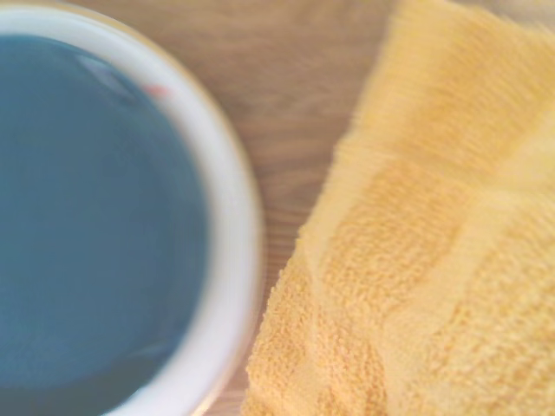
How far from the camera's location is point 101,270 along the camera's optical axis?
0.892 feet

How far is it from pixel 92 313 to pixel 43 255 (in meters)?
0.04

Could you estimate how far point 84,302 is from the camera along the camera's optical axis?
0.27m

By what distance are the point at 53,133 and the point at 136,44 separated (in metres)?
0.06

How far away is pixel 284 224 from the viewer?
10.85 inches

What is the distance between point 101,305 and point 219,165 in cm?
9.5

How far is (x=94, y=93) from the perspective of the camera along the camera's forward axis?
0.27 meters

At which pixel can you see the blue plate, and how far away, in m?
[87,217], 0.273 m

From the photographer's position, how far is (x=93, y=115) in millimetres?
274

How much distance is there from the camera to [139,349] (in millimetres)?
269

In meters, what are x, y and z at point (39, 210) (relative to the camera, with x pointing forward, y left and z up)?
(0.274, 0.128, 0.000)

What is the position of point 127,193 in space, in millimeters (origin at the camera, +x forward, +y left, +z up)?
(272, 82, 9)

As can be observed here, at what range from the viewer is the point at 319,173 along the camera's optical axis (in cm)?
27.3

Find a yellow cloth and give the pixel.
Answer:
(433, 242)

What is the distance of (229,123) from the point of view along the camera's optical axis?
0.28 m

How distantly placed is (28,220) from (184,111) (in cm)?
10.0
